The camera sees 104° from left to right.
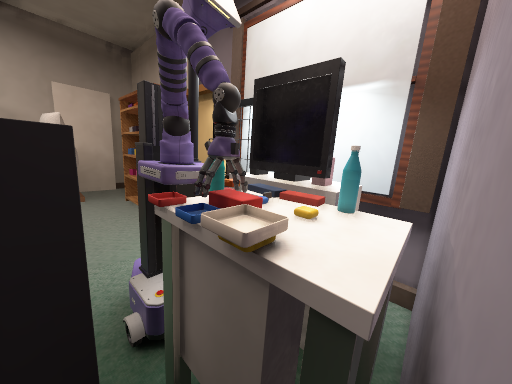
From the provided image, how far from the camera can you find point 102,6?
2.83m

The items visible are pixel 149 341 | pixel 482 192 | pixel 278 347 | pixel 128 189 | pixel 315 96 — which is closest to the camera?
pixel 482 192

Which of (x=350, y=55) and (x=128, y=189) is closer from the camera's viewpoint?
(x=350, y=55)

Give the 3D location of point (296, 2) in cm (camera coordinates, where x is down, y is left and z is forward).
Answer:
(-155.3, -33.2, 163.6)

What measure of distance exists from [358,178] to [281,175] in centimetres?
51.1

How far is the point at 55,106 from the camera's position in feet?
11.14

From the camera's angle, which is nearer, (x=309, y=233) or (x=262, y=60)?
(x=309, y=233)

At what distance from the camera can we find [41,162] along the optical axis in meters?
0.31

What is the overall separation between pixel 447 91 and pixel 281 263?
4.689 feet

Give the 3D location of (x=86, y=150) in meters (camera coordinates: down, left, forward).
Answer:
(-0.788, 3.220, 3.794)

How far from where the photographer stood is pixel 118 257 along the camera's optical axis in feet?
5.62

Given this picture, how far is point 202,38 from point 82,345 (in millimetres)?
754

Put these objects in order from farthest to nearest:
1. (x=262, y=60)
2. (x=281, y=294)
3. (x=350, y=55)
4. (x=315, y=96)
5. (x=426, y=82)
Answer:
(x=262, y=60) > (x=350, y=55) > (x=426, y=82) > (x=315, y=96) > (x=281, y=294)

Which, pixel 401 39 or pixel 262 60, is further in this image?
pixel 262 60

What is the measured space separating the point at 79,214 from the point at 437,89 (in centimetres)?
165.2

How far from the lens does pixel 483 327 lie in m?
0.15

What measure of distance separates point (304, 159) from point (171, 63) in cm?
66.3

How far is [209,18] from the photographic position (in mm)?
914

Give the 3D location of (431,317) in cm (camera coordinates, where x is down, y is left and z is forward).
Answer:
(25.8, -36.1, 41.1)

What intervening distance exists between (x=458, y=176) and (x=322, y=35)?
1507mm

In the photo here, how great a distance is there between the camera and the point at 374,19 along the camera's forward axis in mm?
1282

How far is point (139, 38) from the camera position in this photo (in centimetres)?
361.9

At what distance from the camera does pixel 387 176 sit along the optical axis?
1.32m
